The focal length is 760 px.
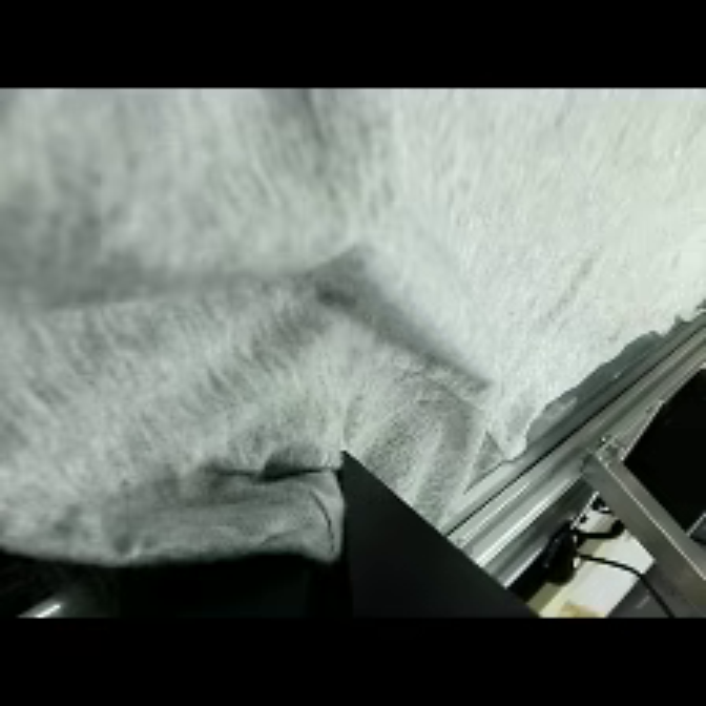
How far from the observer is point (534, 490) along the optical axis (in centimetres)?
44.2

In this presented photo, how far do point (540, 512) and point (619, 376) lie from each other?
0.138 m

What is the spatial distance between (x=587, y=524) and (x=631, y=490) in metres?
0.209

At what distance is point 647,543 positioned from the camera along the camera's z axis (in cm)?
44.0

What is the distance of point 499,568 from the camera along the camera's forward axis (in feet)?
1.821

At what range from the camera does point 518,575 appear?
1.921ft

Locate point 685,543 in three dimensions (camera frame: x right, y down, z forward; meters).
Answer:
(0.206, 0.103, 0.436)

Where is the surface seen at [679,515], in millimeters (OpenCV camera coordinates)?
(276, 118, 597)

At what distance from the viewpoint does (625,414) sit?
52.1 centimetres

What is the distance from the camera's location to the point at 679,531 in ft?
1.463

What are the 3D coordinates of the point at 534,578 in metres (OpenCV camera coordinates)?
(0.183, 0.191, 0.677)

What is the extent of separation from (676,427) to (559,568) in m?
0.160

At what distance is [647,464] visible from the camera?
60.9cm

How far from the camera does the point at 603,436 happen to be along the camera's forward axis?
0.490 metres

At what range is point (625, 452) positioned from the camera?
1.952ft
